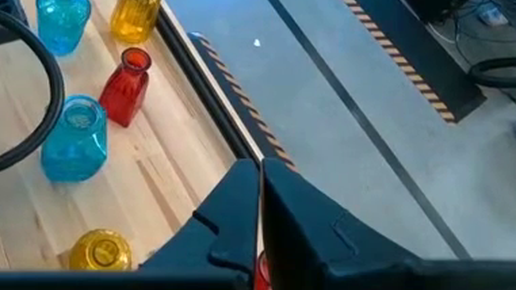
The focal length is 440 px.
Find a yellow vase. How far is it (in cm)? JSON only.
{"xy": [134, 14], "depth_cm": 64.1}
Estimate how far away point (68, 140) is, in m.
0.45
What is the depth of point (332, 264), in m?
0.06
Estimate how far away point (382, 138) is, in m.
2.07
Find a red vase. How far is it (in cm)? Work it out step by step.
Position in the image: (122, 95)
Edges: (112, 77), (143, 93)
Size in the image = sqrt((143 - 112)^2 + (93 - 77)^2) = 35 px
Actual size ≈ 4.4 cm
Depth = focal length * actual size / size in the image = 440 * 4.4 / 35 = 55.3 cm
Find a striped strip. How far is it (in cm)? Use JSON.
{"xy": [358, 11], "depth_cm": 257.5}
